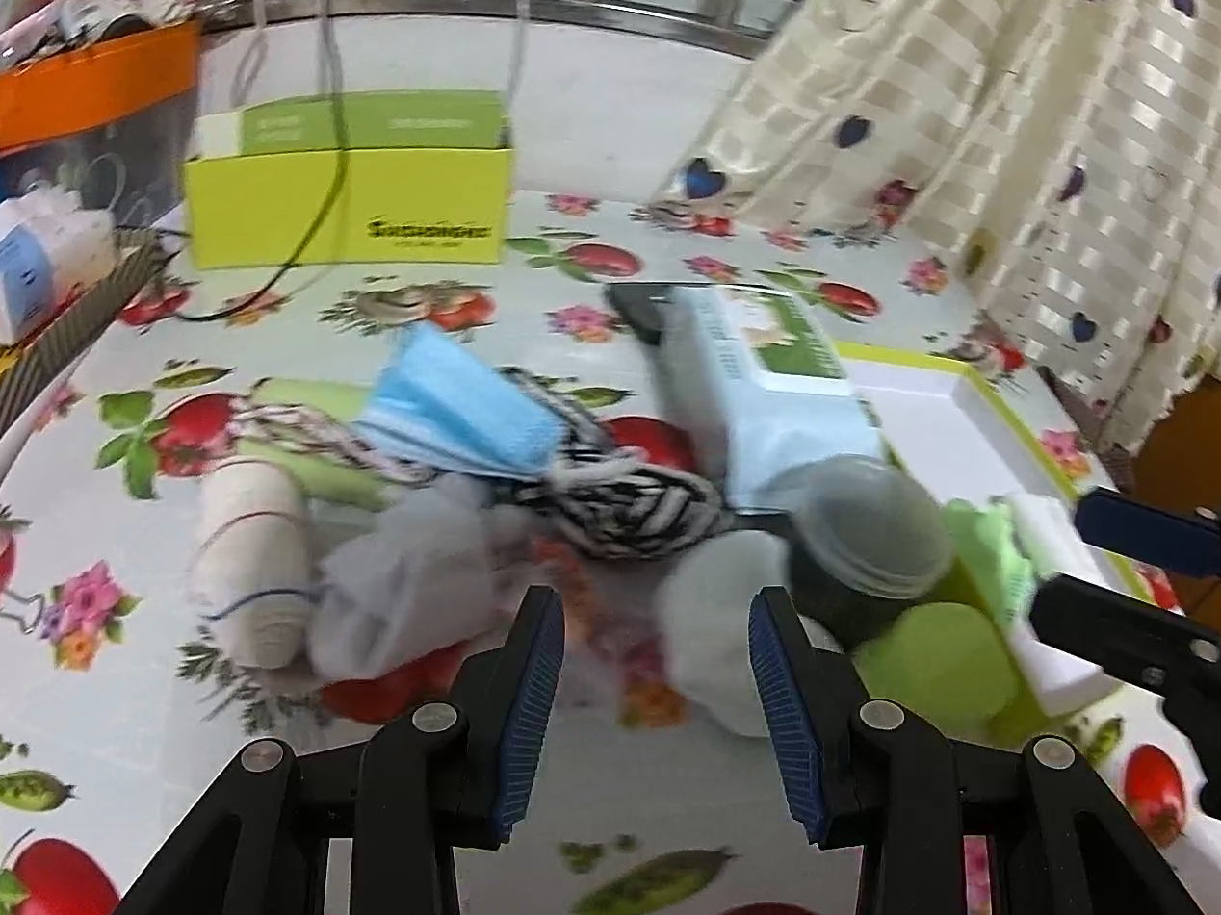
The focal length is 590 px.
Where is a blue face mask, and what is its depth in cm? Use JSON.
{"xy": [443, 409], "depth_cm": 21.8}
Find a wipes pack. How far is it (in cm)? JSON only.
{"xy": [753, 378], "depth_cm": 27.6}
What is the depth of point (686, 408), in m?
0.32
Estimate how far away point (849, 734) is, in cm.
7.5
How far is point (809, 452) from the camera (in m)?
0.27
